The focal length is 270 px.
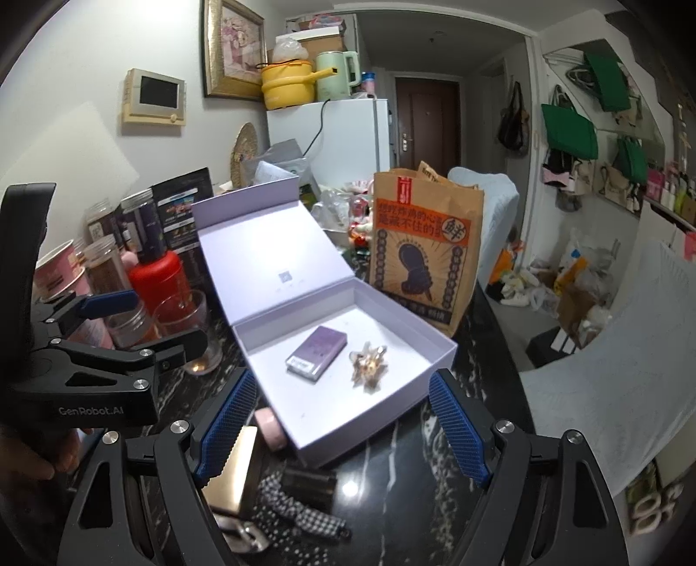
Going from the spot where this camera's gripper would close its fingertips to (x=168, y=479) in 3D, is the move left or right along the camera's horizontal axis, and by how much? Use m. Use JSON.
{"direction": "left", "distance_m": 0.052}

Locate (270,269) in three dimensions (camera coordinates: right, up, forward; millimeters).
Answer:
(-118, 45, 427)

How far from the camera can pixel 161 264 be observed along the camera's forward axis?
0.36 meters

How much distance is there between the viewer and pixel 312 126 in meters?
0.92

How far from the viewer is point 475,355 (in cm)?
36.1

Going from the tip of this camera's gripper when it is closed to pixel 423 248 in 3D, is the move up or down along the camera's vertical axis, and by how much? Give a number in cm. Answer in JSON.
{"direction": "up", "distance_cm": 10.4}

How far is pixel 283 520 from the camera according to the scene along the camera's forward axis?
0.627ft

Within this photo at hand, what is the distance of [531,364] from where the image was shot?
1157mm

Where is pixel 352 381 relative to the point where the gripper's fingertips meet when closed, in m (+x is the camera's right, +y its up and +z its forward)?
(0.012, -0.074, 0.212)

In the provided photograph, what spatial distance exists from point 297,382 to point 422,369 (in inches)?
6.67

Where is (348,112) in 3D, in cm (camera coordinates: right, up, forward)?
(2.3, 73.3, 88.1)

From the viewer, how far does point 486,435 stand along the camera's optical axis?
0.238 feet

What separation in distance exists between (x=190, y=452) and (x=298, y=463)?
8.73 inches

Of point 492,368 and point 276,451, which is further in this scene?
point 492,368

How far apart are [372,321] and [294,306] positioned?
12.9 cm

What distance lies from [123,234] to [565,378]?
1.13 meters

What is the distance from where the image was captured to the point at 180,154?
597 millimetres

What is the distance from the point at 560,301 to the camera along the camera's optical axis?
1.40 metres

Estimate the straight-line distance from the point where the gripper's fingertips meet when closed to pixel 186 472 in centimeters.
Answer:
8.8

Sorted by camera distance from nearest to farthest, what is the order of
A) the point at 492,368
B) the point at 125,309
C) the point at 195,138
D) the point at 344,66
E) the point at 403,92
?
1. the point at 125,309
2. the point at 492,368
3. the point at 195,138
4. the point at 344,66
5. the point at 403,92

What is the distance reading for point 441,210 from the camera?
1.014 ft

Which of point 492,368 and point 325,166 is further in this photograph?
point 325,166

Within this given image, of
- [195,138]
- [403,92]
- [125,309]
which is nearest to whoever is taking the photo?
[125,309]

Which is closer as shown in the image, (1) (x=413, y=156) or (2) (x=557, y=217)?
(2) (x=557, y=217)

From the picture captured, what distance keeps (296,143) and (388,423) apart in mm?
645

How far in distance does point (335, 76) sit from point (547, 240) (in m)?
1.85

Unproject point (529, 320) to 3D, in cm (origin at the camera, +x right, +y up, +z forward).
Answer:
(122.3, -15.3, 144.8)
